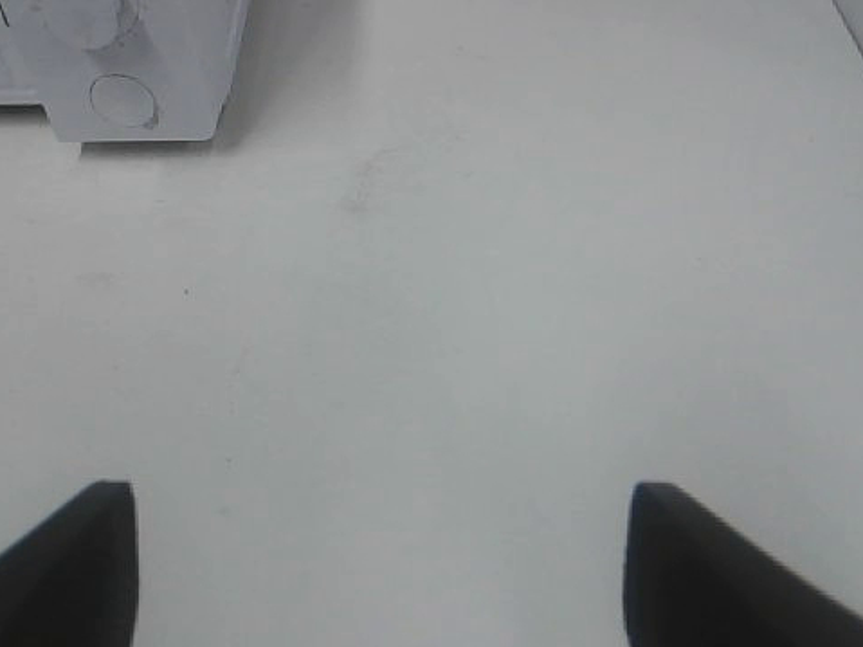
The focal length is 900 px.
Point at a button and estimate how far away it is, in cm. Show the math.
Position in the image: (121, 100)
Endpoints: (90, 100), (154, 100)
Size in pixels = 154 - 90 = 64 px
Physical size ≈ 3.5 cm
Distance = focal length * physical size / size in pixels = 900 * 3.5 / 64 = 49.2 cm
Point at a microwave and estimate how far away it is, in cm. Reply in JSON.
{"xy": [101, 18], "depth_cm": 43.9}
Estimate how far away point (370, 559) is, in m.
0.367
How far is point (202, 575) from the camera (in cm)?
36.7
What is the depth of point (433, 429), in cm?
40.5
